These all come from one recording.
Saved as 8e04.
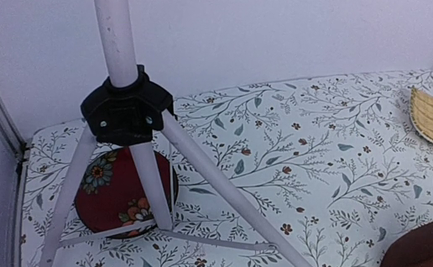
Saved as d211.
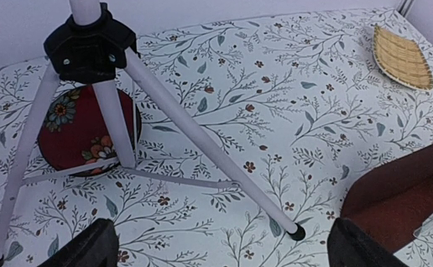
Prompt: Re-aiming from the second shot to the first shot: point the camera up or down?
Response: up

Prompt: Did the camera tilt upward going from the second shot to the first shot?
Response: yes

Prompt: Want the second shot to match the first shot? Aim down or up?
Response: up

